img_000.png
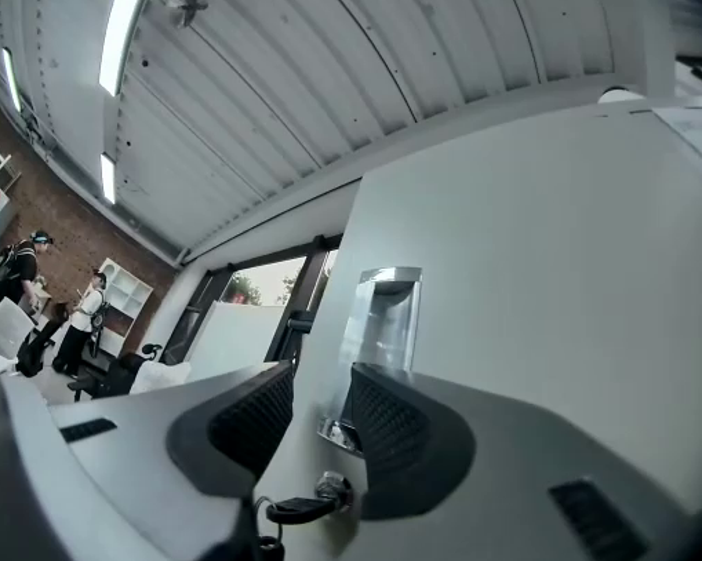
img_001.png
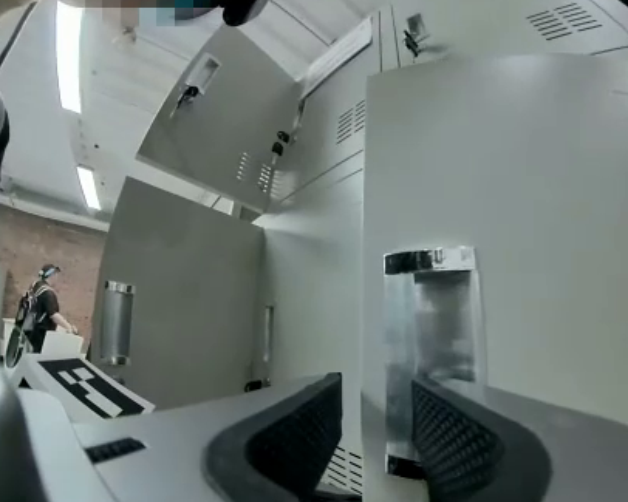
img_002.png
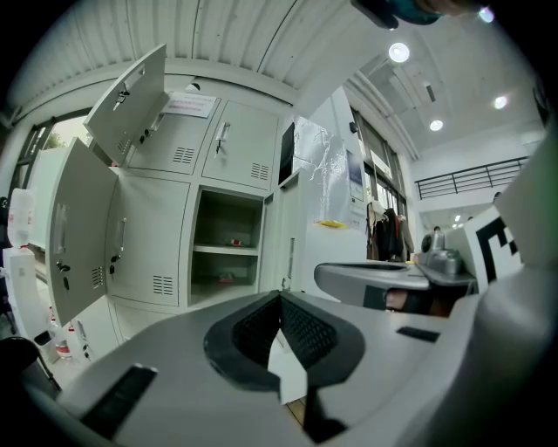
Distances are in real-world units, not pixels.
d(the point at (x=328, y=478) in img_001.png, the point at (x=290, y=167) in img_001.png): 0.49 m
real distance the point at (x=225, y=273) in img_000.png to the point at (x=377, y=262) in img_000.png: 2.97 m
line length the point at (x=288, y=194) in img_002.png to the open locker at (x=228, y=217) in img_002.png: 0.57 m
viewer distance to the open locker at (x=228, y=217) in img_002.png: 0.80 m
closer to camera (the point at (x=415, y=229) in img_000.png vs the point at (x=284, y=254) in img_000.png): The point at (x=415, y=229) in img_000.png
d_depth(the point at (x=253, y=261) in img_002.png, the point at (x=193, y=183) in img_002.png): 0.33 m
